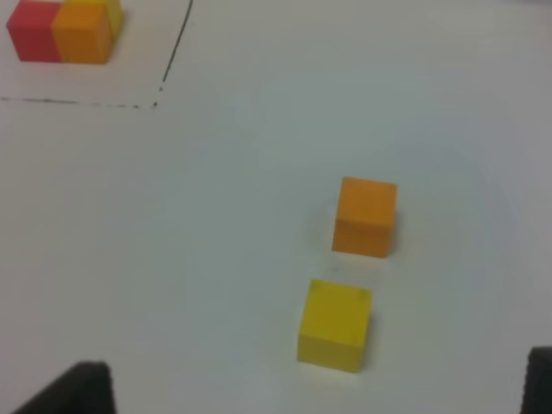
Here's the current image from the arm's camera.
Question: Rotating the image by a half turn, which half holds the orange cube @ (365,211), left or right?
1) right
2) left
Answer: 2

Question: Is there more horizontal room between the orange cube @ (365,211) and the left edge of the photo than between it and the right edge?
1) yes
2) no
Answer: 1

Question: If a horizontal line sweeps up the photo from its bottom edge, which would it touch first, the yellow cube @ (335,320) or the orange cube @ (365,211)?
1) the yellow cube
2) the orange cube
Answer: 1

Question: After a quarter turn clockwise of the image, which of the yellow cube @ (335,320) or the orange cube @ (365,211) lies closer to the left edge?
1) the orange cube
2) the yellow cube
Answer: 2

